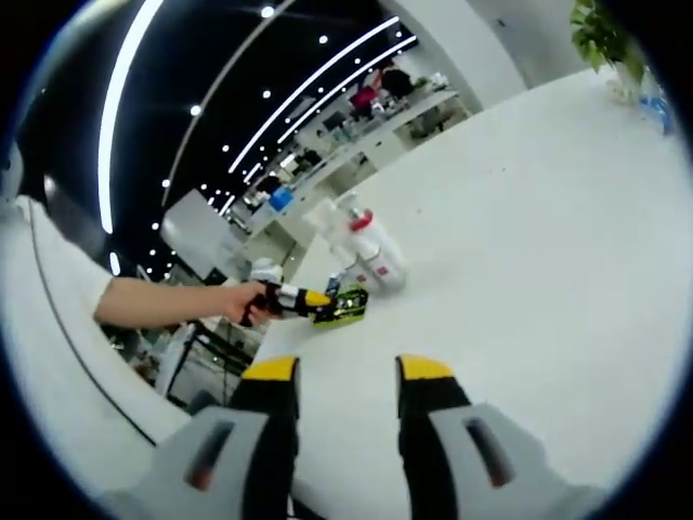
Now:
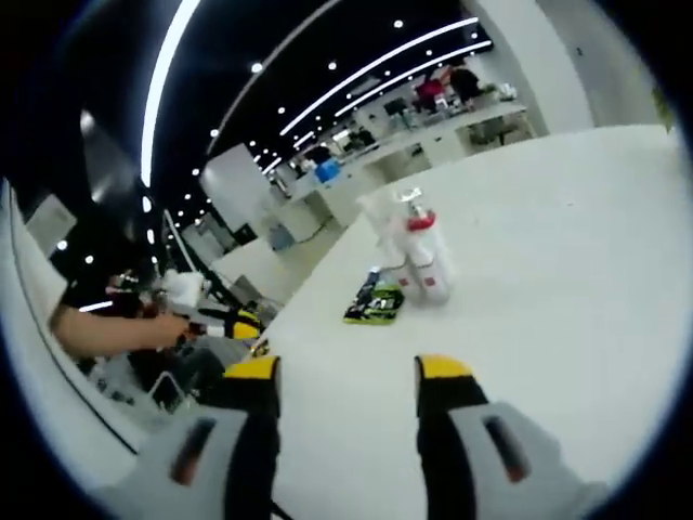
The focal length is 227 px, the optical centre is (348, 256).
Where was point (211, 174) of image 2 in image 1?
[171, 226]
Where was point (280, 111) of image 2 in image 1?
[225, 148]
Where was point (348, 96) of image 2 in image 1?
[287, 121]
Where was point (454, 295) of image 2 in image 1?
[409, 280]
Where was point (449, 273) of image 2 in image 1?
[400, 261]
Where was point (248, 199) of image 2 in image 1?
[211, 244]
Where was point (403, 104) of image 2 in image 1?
[341, 117]
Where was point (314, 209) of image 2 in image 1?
[276, 239]
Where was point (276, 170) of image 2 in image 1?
[232, 209]
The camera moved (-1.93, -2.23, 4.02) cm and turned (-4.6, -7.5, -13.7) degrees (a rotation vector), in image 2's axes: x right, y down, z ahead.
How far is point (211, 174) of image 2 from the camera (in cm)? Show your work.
Same point in image 1: (171, 226)
Lens distortion: too large to triangulate
Depth by eye ≈ 381.0 cm
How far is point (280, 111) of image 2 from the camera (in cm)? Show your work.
Same point in image 1: (225, 148)
Lens distortion: too large to triangulate
Depth by eye ≈ 399.9 cm
